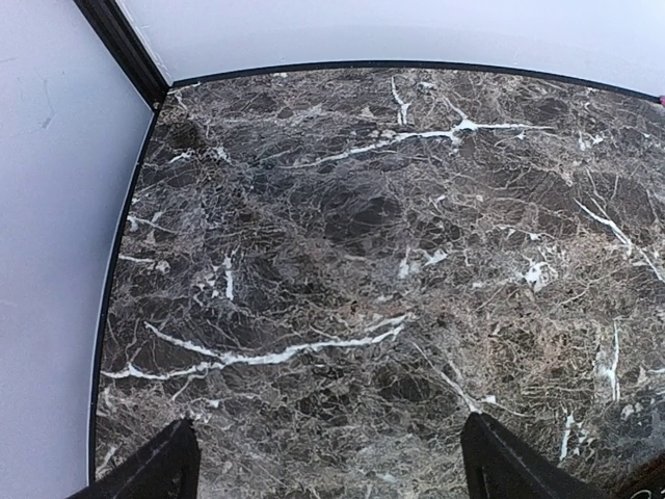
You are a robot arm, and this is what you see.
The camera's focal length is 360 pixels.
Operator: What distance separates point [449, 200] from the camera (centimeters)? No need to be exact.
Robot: 30cm or so.
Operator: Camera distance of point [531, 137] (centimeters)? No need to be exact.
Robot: 32cm from the camera.
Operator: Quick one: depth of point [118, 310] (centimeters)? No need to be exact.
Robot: Estimated at 31cm.
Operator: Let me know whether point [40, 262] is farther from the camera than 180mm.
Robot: yes
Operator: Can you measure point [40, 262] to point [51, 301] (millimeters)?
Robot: I get 41mm.
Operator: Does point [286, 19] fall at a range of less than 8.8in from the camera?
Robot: no
